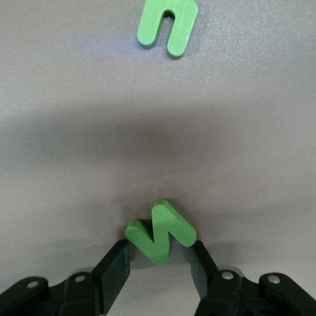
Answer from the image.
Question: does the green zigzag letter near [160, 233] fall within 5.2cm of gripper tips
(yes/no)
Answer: Yes

